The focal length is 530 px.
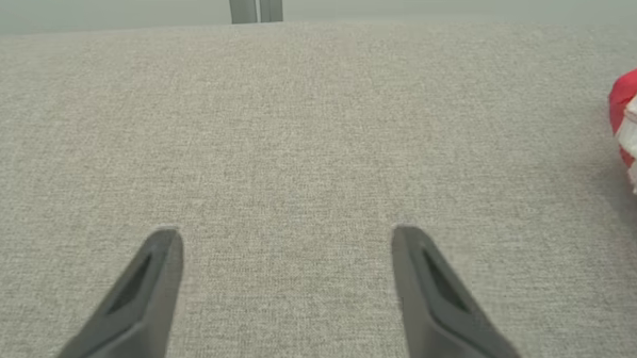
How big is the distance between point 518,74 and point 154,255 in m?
0.313

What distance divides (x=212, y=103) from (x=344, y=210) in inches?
4.81

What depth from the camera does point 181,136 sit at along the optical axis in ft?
0.952

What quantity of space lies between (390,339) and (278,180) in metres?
0.100

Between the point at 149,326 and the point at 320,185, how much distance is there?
0.594ft

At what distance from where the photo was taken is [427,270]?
9.5cm

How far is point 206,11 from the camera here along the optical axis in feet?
2.437

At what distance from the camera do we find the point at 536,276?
22.0 centimetres

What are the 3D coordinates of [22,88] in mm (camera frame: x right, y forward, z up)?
(-202, 342, 62)

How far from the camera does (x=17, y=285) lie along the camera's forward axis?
21.1cm

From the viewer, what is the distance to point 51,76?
0.359 metres

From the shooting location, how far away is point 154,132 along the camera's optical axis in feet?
0.963

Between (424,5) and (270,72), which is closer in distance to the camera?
(270,72)

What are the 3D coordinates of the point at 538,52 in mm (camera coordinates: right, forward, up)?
(152, 383, 87)

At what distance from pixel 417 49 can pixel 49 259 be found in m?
0.283

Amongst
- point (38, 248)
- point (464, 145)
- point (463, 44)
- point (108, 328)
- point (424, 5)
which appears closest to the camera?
point (108, 328)

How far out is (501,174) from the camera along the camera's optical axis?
26.9cm

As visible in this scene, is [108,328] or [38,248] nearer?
[108,328]

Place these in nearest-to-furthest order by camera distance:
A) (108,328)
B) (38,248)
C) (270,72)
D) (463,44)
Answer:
(108,328)
(38,248)
(270,72)
(463,44)

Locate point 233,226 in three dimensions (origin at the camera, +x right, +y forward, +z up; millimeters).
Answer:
(-39, 237, -22)

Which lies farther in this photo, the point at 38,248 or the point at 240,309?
the point at 38,248

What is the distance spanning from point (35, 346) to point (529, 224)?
0.214m

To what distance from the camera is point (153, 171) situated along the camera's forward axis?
0.876 ft
